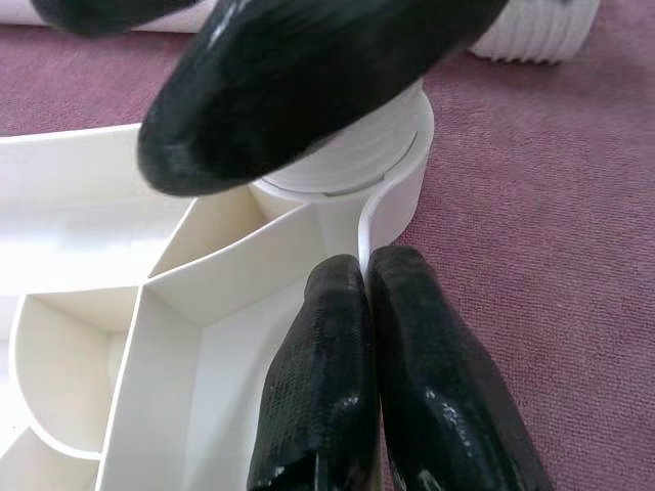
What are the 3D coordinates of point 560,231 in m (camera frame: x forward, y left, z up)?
(0.149, -0.082, 0.005)

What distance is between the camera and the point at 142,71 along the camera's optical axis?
236 mm

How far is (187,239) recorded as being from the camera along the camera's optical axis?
146 millimetres

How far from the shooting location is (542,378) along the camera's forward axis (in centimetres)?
12.6

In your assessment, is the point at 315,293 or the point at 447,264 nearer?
the point at 315,293

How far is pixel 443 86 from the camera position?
0.191 metres

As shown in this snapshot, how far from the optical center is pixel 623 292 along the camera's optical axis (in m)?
0.135

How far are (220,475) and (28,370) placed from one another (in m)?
0.070

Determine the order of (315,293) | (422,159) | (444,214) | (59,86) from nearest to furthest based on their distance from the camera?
1. (315,293)
2. (422,159)
3. (444,214)
4. (59,86)

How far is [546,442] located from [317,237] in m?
0.091

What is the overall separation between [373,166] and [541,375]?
8.2 cm

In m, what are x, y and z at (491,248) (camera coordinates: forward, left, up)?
(0.149, -0.058, -0.001)

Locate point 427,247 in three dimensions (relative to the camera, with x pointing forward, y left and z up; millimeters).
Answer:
(154, -36, -1)

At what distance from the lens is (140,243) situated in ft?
0.623

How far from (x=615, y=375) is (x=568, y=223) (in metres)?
0.054

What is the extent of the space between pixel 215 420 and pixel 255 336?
0.102 feet

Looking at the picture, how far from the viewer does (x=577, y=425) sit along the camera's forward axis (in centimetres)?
11.9

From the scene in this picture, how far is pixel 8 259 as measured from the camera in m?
0.198

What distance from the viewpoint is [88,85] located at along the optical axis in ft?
0.782

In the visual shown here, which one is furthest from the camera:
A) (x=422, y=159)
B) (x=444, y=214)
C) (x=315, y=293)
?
(x=444, y=214)

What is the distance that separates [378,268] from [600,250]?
0.340ft

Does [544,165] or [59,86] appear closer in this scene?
[544,165]
